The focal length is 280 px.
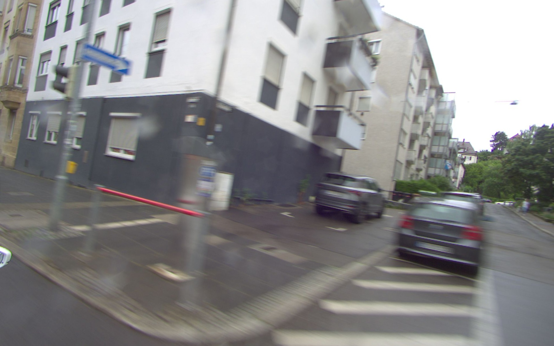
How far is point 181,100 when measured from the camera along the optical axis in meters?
8.30

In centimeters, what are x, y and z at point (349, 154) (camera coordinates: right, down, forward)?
(692, -243, 2753)

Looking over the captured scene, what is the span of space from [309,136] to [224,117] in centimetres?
517

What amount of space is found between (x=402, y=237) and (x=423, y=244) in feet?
1.33

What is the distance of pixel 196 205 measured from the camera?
146 inches

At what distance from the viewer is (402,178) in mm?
27826

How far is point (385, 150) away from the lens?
25.6 m

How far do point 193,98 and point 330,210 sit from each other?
18.1 ft

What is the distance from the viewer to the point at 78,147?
12.3 metres

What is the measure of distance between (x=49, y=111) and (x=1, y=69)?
13.4 meters

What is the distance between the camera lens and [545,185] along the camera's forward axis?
115 feet

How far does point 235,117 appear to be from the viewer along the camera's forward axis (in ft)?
28.8

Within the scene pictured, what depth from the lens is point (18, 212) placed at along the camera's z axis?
601 centimetres

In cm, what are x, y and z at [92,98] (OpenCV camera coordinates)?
(-781, -331, 1195)

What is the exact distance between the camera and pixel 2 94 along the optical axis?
18.6m

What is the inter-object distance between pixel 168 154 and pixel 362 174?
2132 centimetres

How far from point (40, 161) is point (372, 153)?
24.0 meters

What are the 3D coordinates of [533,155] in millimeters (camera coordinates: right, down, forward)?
(35907, -3409, 40055)

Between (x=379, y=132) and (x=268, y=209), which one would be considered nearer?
(x=268, y=209)

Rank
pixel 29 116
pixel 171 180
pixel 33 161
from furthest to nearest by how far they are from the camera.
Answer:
pixel 29 116 > pixel 33 161 > pixel 171 180

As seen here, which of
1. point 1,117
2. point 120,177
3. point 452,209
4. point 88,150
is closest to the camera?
point 452,209

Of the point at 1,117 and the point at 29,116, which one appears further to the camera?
the point at 1,117
